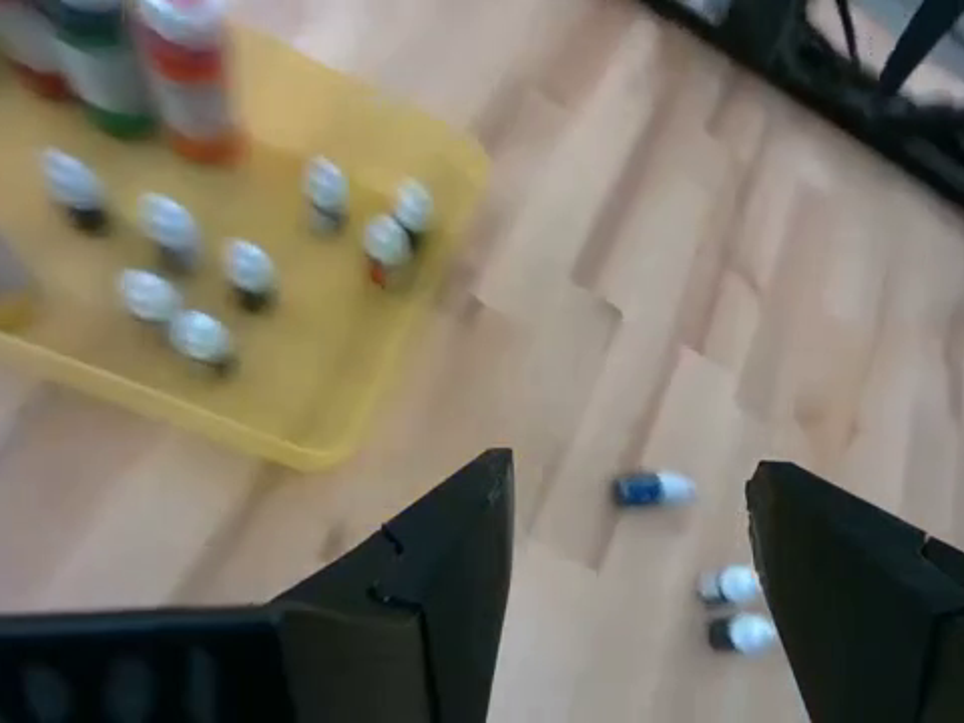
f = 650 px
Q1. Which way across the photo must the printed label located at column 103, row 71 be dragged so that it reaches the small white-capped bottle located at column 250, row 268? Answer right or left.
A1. right

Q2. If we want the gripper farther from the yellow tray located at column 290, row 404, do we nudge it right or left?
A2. right

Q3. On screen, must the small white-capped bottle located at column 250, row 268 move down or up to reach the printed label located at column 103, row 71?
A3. up

